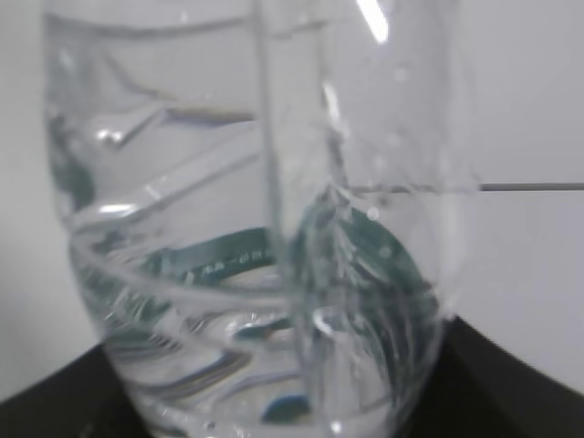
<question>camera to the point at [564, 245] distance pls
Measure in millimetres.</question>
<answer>257mm</answer>
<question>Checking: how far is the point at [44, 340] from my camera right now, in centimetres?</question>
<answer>24.8cm</answer>
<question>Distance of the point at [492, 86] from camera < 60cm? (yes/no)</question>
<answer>yes</answer>
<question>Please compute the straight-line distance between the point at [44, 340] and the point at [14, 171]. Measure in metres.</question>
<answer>0.094m</answer>
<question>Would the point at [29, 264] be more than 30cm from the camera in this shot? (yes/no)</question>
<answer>no</answer>
